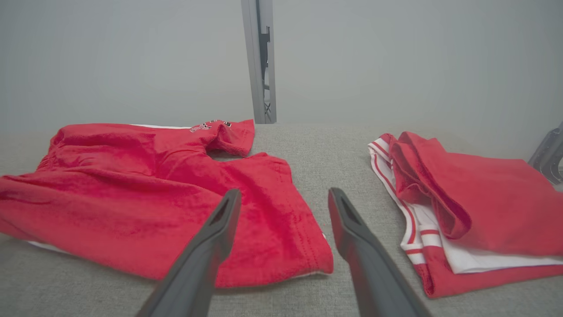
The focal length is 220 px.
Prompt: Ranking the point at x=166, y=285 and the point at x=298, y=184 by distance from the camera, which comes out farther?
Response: The point at x=298, y=184

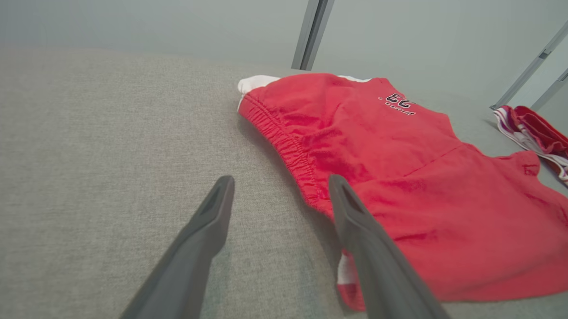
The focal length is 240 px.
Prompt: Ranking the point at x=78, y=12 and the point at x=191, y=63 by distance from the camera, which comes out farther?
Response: The point at x=78, y=12

